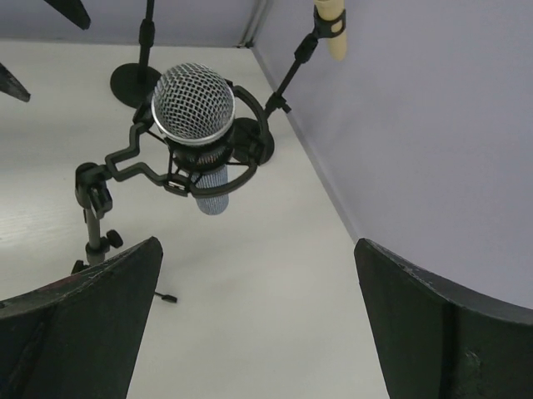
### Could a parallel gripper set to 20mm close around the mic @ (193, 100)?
No.

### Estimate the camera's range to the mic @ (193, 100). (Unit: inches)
Maybe 7.8in.

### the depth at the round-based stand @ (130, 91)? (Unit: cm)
That's 61.5cm.

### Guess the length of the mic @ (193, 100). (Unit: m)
0.079m or so.

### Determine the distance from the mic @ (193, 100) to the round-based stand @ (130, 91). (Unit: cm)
approx 49.2cm

